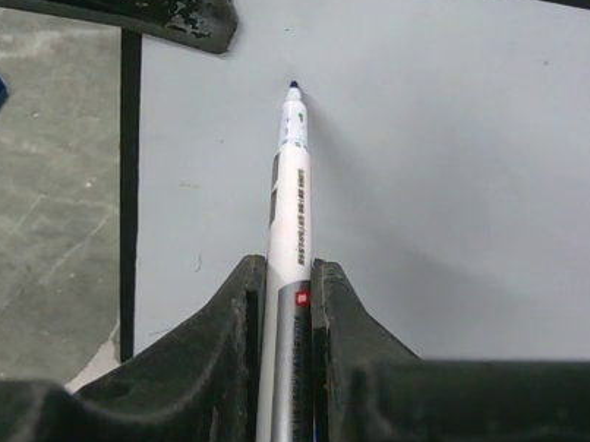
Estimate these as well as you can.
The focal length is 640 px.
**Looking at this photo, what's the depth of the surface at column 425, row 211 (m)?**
0.234 m

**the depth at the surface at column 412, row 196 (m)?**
0.228 m

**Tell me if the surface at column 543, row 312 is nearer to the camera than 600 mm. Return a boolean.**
true

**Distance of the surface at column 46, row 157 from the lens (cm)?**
33.1 cm

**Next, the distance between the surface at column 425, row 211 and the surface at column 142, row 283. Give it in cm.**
11.3 cm

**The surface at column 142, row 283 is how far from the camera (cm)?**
25.3 cm

